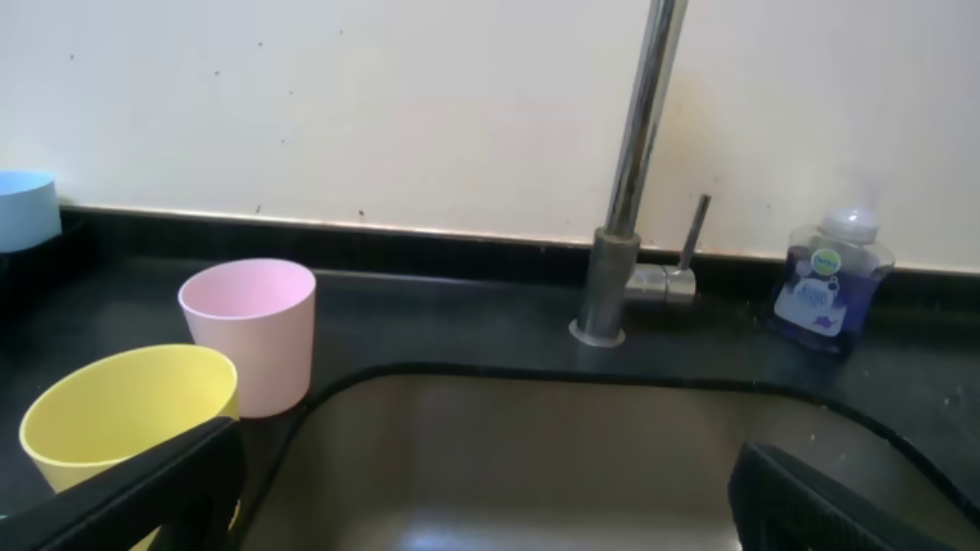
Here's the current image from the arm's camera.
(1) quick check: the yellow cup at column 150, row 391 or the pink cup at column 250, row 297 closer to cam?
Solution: The yellow cup.
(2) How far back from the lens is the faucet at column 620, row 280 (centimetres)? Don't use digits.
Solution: Forty centimetres.
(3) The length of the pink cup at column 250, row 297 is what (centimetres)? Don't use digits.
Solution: Ten centimetres.
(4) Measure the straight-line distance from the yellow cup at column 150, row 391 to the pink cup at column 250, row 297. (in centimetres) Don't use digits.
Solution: Ten centimetres.
